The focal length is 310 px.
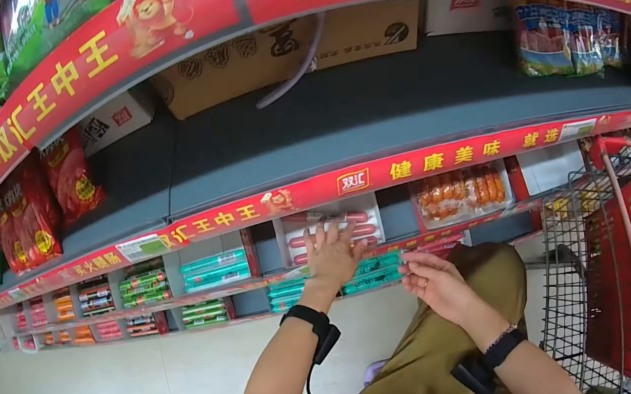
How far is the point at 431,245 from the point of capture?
794 millimetres

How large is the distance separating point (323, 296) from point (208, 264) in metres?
0.308

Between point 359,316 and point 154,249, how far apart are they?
0.734 meters

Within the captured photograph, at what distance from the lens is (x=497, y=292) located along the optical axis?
39.4 centimetres

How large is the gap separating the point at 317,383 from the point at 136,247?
777 mm

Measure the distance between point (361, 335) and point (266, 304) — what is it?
13.38 inches

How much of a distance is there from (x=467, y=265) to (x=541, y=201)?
0.306 meters

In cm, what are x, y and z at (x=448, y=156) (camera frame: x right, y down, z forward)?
(15.3, -4.9, 33.2)

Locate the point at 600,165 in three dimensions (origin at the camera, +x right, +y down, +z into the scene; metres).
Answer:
(0.447, -0.063, 0.329)

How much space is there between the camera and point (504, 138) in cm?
32.0

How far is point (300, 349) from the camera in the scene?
36.2 cm

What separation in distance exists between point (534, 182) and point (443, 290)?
1.317ft

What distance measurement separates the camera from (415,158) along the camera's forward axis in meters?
0.331

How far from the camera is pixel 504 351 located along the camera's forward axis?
29.7 centimetres

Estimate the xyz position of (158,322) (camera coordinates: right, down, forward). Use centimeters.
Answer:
(-51.6, 38.7, 84.0)

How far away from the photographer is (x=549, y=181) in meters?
0.564

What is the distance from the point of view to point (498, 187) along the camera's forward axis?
1.710 ft

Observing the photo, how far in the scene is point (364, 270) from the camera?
0.802 meters
